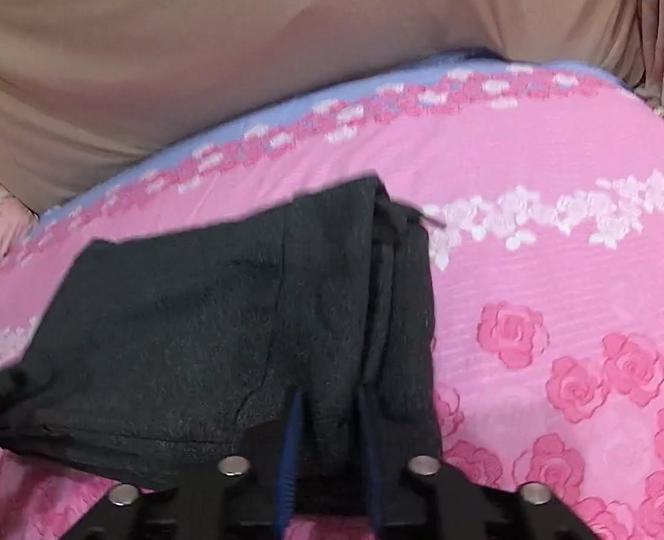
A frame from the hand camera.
- If you stretched a string from the spot at pixel (160, 470) straight to the spot at pixel (428, 349), how long would it be? Give it in meters.
- That's roughly 0.129 metres.
- From the viewpoint of this shot, is the spot at pixel (258, 54) under 0.2 metres away? Reply YES or NO.
- NO
- In this image, which is closer: the spot at pixel (457, 404) or the spot at pixel (132, 498)?
- Going with the spot at pixel (132, 498).
- How far is the spot at pixel (258, 54) located from the spot at pixel (132, 498)? Give it in meters.
- Looks like 0.517 metres.
- What's the range from the camera to the spot at pixel (428, 349)? Give it in meters.
- The camera is 0.148 metres from the spot at pixel (428, 349).
- Is the spot at pixel (160, 470) at less than 0.2 metres from the camera? Reply YES or NO.
- YES
